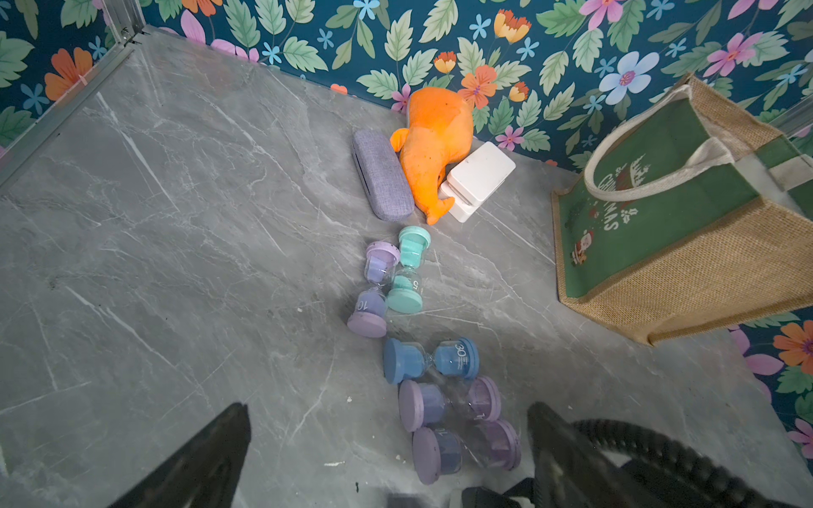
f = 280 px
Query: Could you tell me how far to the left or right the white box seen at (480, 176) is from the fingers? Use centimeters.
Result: 13.7 cm to the right
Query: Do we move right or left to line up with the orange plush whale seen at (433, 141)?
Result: right
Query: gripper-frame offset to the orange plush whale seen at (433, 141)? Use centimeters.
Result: 6.2 cm to the right, 3.8 cm up, 39.3 cm forward
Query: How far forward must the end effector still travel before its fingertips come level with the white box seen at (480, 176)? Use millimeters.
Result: 388 mm
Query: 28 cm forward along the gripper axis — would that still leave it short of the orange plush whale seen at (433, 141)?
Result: yes
